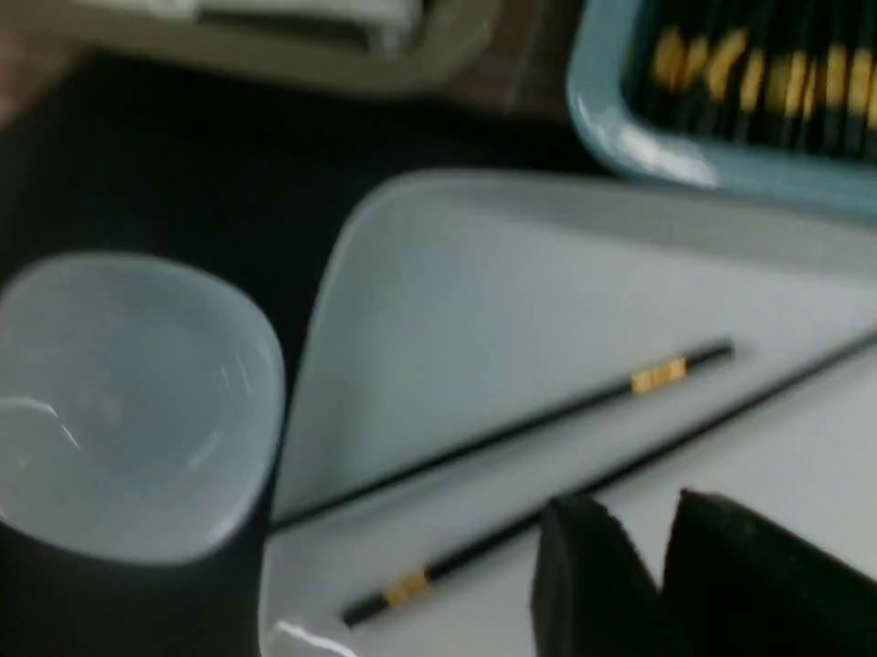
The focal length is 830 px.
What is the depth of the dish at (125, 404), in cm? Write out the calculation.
Physical size: about 12.6 cm
Opposite edges: (87, 554), (161, 259)
Size in pixels = sqrt((161 - 87)^2 + (554 - 259)^2) = 304 px
Distance from the camera = focal length * physical size / size in pixels = 830 * 12.6 / 304 = 34.4 cm
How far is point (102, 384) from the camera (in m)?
0.355
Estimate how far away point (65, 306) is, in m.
0.342
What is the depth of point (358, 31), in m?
0.301
